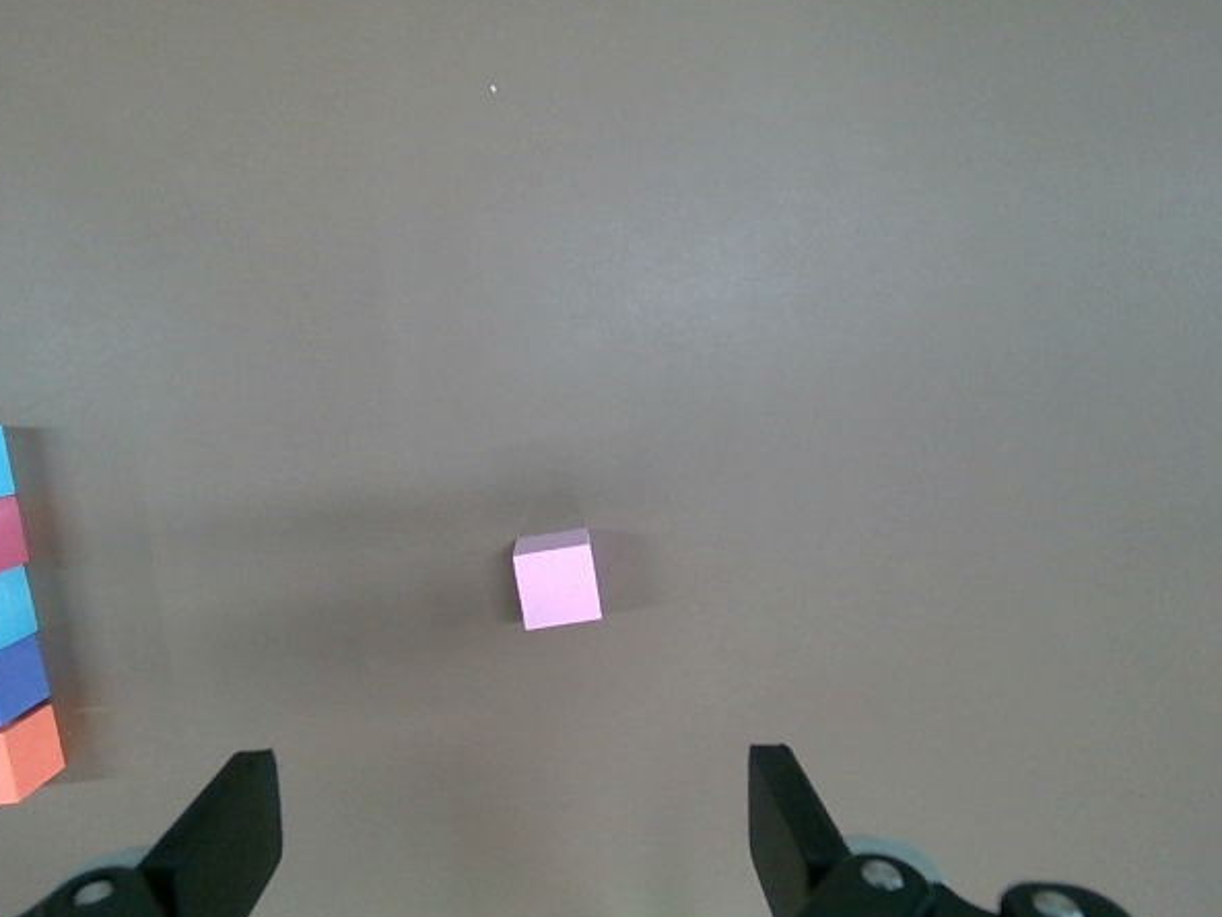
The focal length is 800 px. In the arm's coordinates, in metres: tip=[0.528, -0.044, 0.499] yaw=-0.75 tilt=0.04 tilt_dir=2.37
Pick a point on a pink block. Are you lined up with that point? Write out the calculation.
Pink block: pixel (555, 561)
Where the gripper would land: (570, 473)
Offset right in the image ~ -0.011 m
Offset up in the image ~ -0.060 m
Image right, in the arm's axes = (cos(yaw), sin(yaw)) = (cos(-0.75), sin(-0.75)) = (0.732, -0.682)
Image up, in the arm's axes = (-sin(yaw), cos(yaw)) = (0.682, 0.732)
Move = offset right * image right + offset up * image up = -0.011 * (0.732, -0.682) + (-0.060) * (0.682, 0.732) = (-0.049, -0.036) m
New position = tip + move = (0.528, -0.044) + (-0.049, -0.036) = (0.479, -0.080) m
Length of the move = sqrt((-0.049)**2 + (-0.036)**2) = 0.061 m
Lined up (within 0.02 m)? 0.061 >= 0.02, so no
